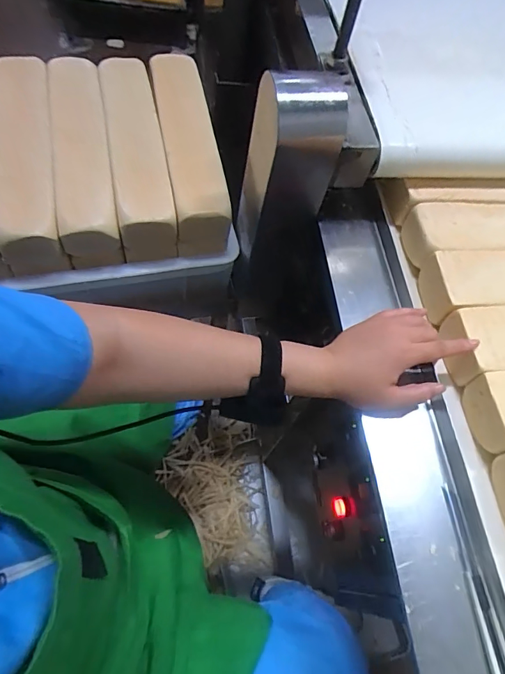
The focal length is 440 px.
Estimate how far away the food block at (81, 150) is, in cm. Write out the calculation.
Endpoints: (65, 57), (94, 268)
True size ≈ 27.9 cm
Size in the image = √((94 − 65)² + (268 − 57)²) = 213 px
Distance = focal length × true size / size in the image = 440 × 27.9 / 213 = 57.6 cm
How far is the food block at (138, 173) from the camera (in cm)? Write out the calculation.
Endpoints: (123, 58), (153, 260)
True size ≈ 27.8 cm
Size in the image = √((153 − 123)² + (260 − 58)²) = 204 px
Distance = focal length × true size / size in the image = 440 × 27.8 / 204 = 60.0 cm
